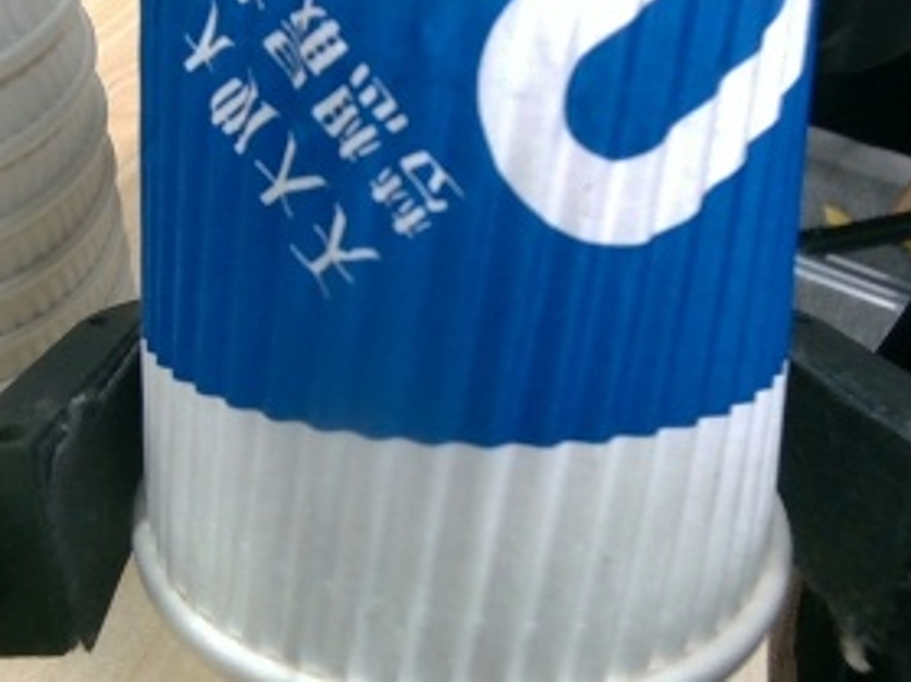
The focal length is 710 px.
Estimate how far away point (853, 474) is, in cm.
6.8
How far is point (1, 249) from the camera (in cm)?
13.0
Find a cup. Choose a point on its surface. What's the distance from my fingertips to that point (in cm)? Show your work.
Where the fingertips would meet: at (433, 338), depth ≈ 11.4 cm
Cup: at (465, 275), depth ≈ 5.2 cm
Forward = object depth - fingertip depth = 5.2 - 11.4 = -6.2 cm
Right of the fingertips ≈ -0.3 cm
Down from the fingertips ≈ -0.9 cm
Straight-line distance = √(forward² + right² + down²) = √((-6.2)² + (-0.3)² + (-0.9)²) = 6.3 cm
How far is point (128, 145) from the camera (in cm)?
25.3
